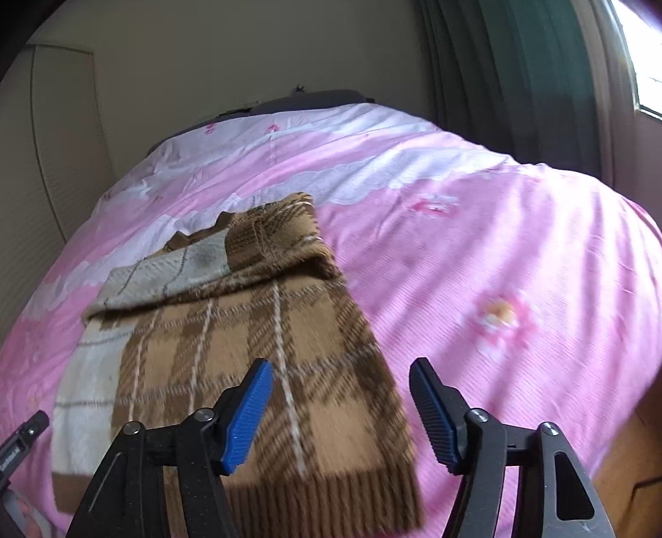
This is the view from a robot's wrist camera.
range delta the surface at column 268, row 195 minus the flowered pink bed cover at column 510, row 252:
208 millimeters
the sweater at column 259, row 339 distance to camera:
217 millimeters
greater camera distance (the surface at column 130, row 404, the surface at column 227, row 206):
The surface at column 227, row 206
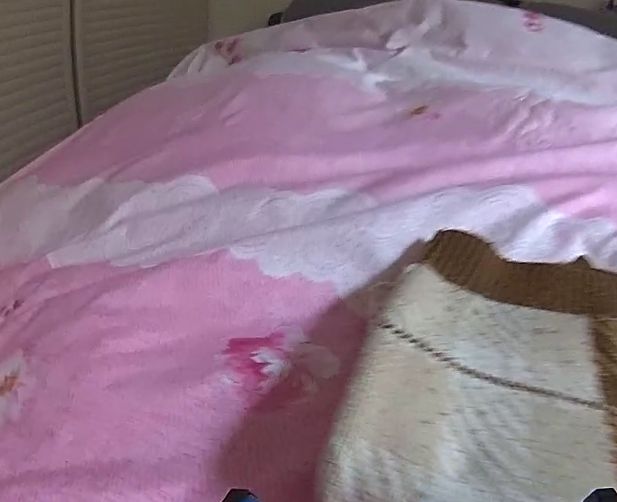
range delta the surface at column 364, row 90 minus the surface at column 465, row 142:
129 millimeters
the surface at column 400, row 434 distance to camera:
174 millimeters
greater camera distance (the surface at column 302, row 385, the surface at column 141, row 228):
The surface at column 141, row 228
